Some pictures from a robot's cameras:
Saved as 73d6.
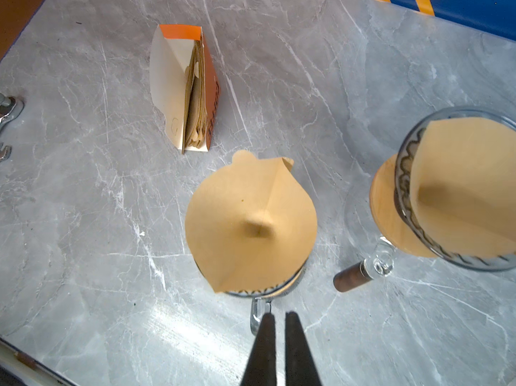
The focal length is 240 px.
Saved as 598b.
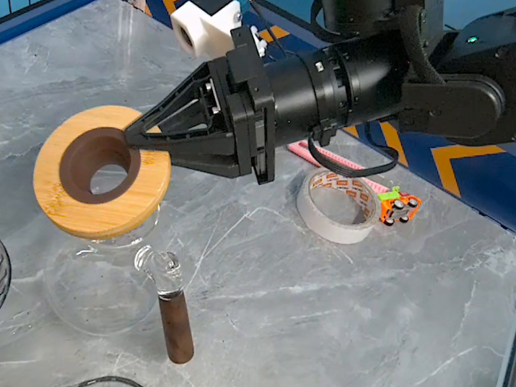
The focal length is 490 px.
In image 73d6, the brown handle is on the right.
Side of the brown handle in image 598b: left.
